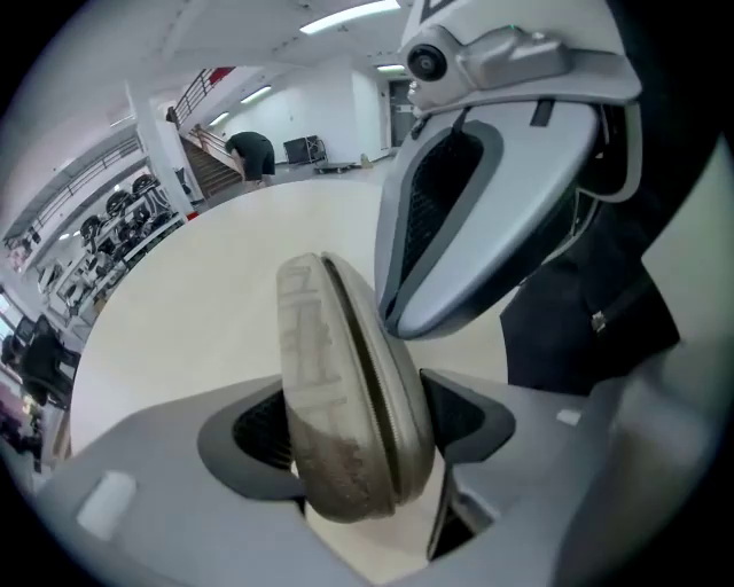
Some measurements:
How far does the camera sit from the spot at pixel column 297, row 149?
356.5 centimeters
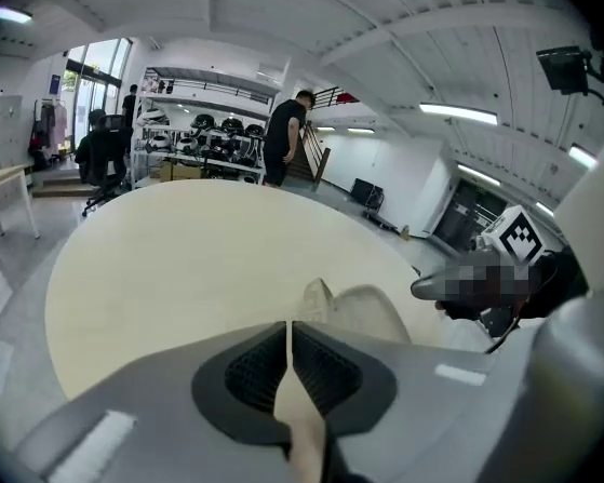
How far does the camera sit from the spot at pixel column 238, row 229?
39.4 centimeters
